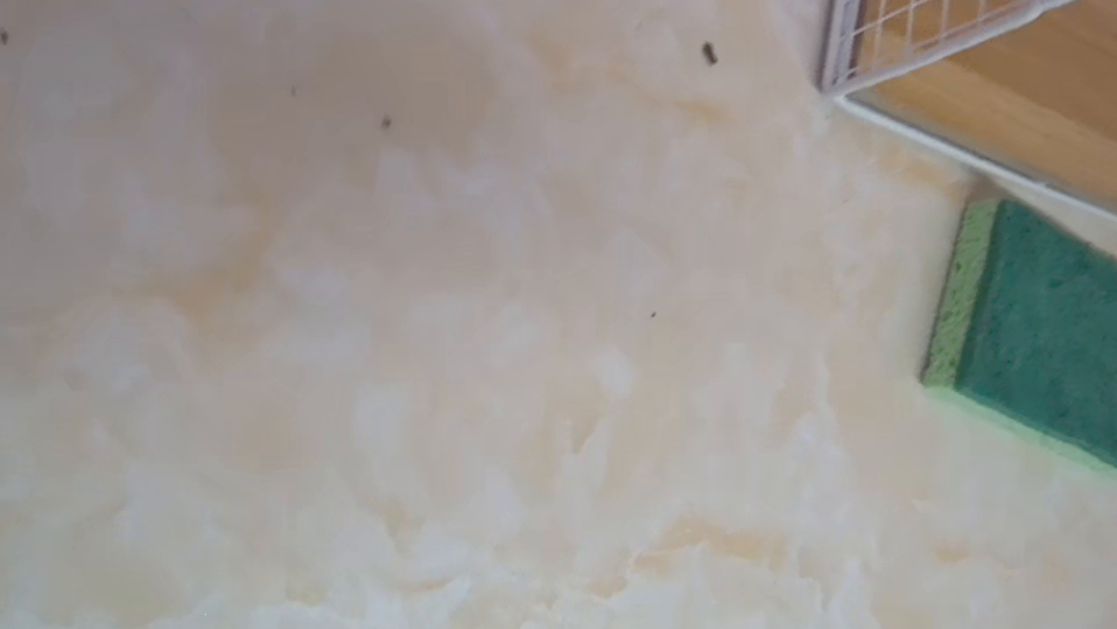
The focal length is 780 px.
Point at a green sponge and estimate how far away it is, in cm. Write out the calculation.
Pixel: (1058, 341)
Edges: (1022, 429), (1107, 255)
Span in pixels = sqrt((1107 - 1022)^2 + (429 - 255)^2) = 194 px
Physical span ≈ 7.4 cm
Depth = focal length * physical span / span in pixels = 780 * 7.4 / 194 = 29.8 cm
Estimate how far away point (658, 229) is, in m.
0.249
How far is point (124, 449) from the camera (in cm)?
19.4
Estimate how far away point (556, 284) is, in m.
0.237
